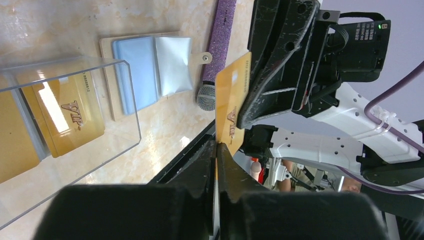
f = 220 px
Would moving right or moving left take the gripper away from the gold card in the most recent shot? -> right
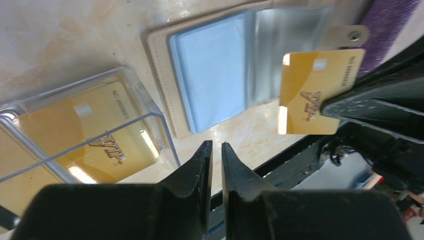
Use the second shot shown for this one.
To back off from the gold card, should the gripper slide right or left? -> left
